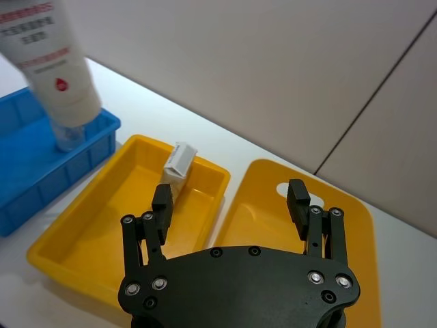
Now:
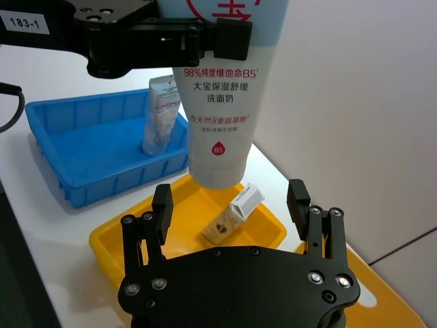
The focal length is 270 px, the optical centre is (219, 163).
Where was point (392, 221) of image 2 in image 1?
[319, 130]
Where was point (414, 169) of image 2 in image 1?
[321, 76]
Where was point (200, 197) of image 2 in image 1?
[140, 174]
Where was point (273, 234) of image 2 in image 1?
[218, 180]
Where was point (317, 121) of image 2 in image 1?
[226, 60]
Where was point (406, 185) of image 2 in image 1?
[319, 93]
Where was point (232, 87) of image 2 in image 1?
moved
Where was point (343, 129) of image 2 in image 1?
[251, 60]
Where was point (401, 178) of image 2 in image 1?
[313, 89]
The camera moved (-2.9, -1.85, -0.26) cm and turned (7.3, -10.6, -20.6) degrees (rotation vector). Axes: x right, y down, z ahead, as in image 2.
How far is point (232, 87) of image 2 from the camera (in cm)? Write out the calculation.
Same point in image 1: it moved, so can't triangulate
Depth ≈ 14.4 cm
